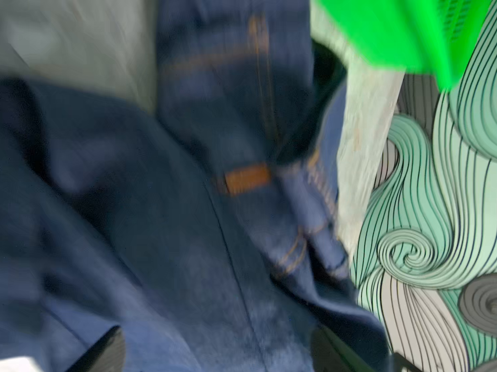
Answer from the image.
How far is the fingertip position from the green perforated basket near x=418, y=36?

28.3cm.

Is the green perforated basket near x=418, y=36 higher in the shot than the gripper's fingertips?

Yes.

